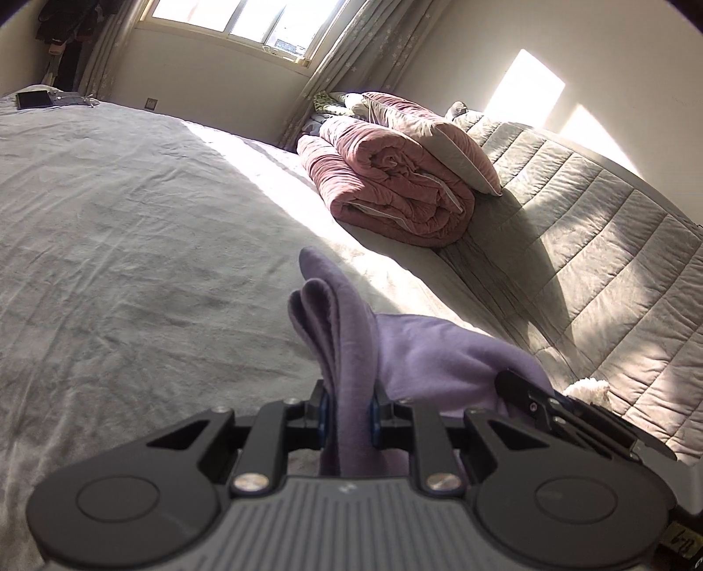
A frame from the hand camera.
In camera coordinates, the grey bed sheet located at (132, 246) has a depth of 423 millimetres.
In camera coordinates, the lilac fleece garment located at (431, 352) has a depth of 202 millimetres.
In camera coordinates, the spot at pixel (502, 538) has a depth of 41 millimetres.
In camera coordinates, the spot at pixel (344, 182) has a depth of 933 millimetres.
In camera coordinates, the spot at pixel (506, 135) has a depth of 1123 millimetres.
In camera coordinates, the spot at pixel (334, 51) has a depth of 1760 millimetres.
